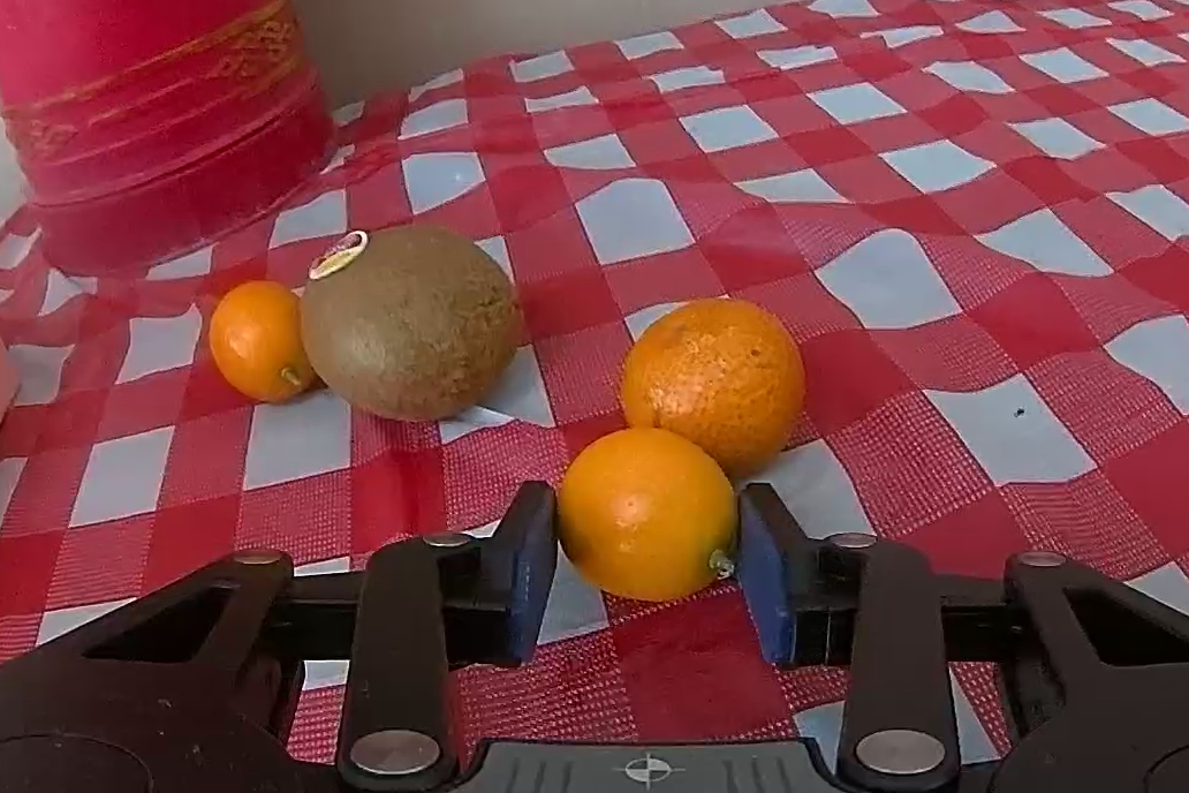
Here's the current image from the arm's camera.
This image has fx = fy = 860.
Moving the brown kiwi toward the bumpy mandarin: is that a move to the left or to the right in this view?
right
I need to know whether the brown kiwi is too wide for fingers that open to 1.4in. Is it? Write 1 for yes and 0 for no.
1
left or right: which way does the tiny orange at (258, 339) go to reach the bumpy mandarin?
right
